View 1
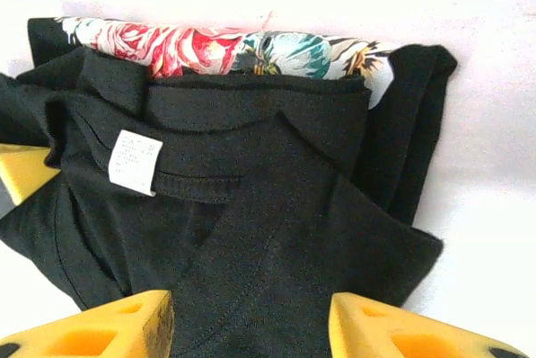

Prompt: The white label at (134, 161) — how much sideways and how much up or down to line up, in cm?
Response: 5.8 centimetres to the left, 0.3 centimetres up

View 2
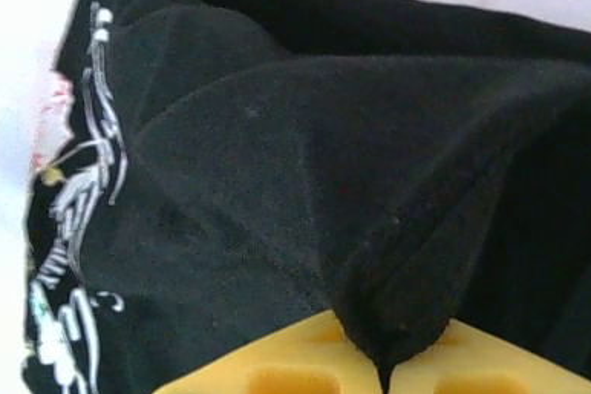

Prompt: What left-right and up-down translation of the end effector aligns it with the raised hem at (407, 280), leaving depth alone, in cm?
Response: 0.2 centimetres to the right, 1.8 centimetres up

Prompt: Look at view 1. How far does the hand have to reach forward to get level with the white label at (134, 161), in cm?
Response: around 9.0 centimetres

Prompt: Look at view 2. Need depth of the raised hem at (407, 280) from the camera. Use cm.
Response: around 7.9 centimetres

